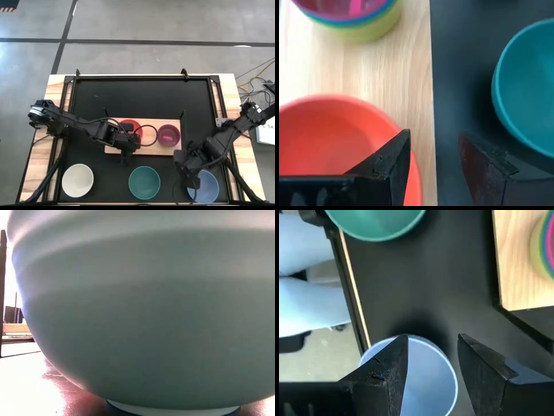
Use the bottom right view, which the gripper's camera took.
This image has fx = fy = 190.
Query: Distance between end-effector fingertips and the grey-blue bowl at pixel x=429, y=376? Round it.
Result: Approx. 0.23 m.
